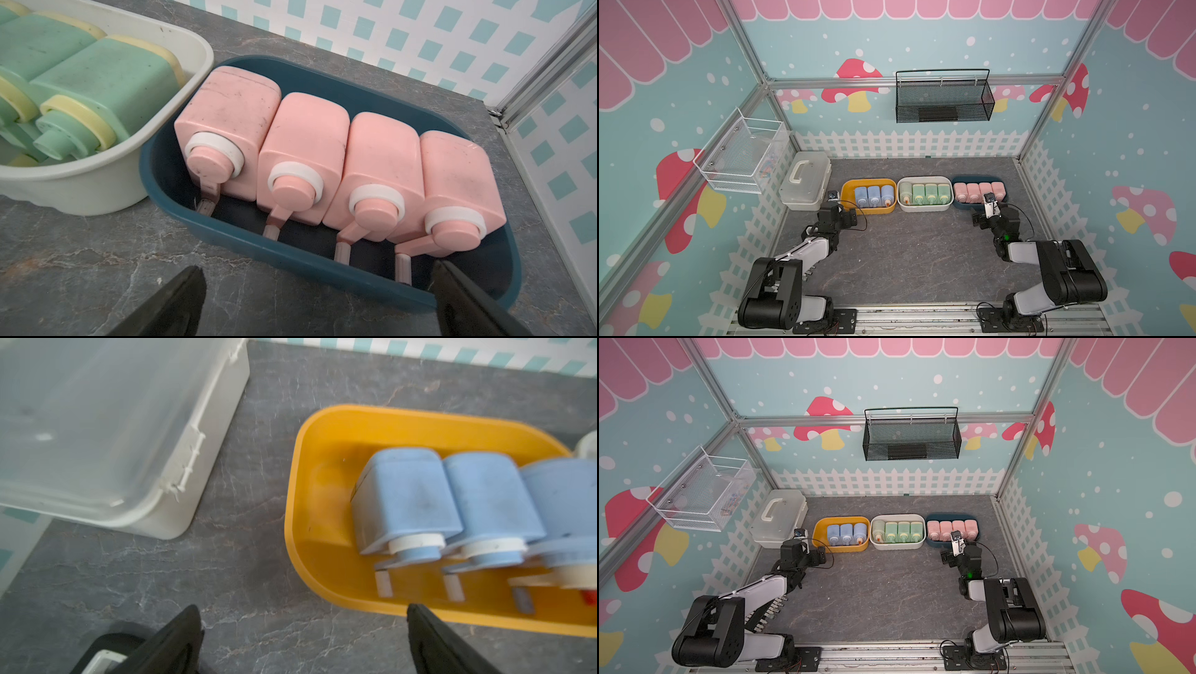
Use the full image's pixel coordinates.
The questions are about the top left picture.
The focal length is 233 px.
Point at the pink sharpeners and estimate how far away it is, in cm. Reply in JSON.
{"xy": [305, 143], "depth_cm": 15.3}
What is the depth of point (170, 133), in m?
0.157
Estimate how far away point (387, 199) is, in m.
0.149
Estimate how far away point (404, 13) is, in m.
0.390
